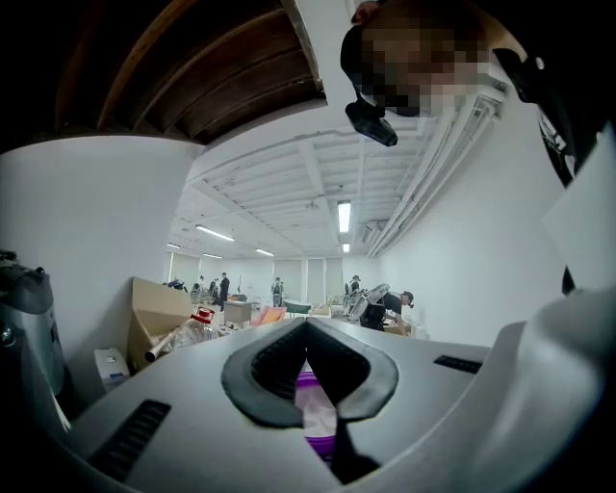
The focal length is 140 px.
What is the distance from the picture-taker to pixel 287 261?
4.920 m

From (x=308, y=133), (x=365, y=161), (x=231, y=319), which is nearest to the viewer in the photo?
(x=308, y=133)

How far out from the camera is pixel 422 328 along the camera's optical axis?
1687 millimetres

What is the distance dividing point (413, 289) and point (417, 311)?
443mm

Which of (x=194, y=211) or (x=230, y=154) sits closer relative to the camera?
(x=230, y=154)

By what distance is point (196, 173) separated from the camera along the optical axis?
4.493 feet

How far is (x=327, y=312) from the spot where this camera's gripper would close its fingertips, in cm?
487.3

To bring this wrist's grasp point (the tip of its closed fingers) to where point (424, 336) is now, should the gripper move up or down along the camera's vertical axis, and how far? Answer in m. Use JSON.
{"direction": "down", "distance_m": 1.321}

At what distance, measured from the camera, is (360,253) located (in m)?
4.626

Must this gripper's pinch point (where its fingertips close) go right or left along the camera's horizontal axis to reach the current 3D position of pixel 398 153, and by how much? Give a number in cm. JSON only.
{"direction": "right", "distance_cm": 109.4}

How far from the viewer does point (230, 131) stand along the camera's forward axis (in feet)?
3.507

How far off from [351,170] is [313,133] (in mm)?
919

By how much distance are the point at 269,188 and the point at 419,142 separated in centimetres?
206.0

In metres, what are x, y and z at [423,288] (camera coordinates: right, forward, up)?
(2.047, 2.026, -0.711)

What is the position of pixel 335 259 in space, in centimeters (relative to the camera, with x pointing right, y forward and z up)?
(106.2, 486.8, -43.0)

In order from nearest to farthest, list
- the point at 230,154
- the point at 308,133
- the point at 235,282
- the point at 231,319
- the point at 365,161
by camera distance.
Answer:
the point at 308,133 < the point at 230,154 < the point at 365,161 < the point at 231,319 < the point at 235,282

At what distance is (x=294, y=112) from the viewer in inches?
33.68

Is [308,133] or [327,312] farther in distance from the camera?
[327,312]

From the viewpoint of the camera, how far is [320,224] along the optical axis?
344.7 centimetres

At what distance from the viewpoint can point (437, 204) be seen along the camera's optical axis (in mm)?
1541

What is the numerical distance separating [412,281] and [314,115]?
10.285 feet

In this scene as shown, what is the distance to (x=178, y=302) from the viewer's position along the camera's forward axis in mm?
962

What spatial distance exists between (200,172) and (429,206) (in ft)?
10.240

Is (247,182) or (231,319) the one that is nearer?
(247,182)

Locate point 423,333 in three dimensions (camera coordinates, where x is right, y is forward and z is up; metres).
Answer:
(1.829, 1.652, -1.328)

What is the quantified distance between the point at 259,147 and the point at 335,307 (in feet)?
17.059

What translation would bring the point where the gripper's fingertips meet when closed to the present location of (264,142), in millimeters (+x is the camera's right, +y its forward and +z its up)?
(-359, 983, 977)
